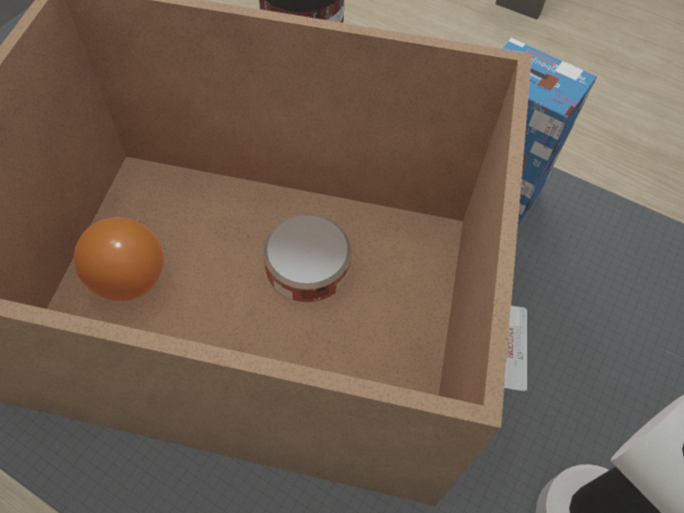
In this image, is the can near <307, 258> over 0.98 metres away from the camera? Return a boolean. false
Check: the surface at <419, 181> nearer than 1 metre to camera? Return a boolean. true
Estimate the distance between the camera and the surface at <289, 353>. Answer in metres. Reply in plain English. The camera depth at the surface at <289, 353> is 0.585 metres.
